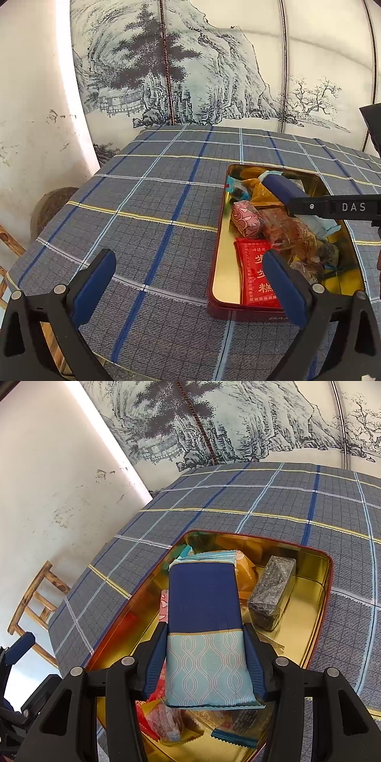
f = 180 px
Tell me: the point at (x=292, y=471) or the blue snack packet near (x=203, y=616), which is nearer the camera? The blue snack packet near (x=203, y=616) is closer.
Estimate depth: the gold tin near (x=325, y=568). Depth: 13.5 centimeters.
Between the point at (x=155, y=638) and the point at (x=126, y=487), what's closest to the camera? The point at (x=155, y=638), it seems.
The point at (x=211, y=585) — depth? It's roughly 13.1 centimeters from the lens.
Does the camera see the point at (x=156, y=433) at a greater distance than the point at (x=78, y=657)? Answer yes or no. Yes
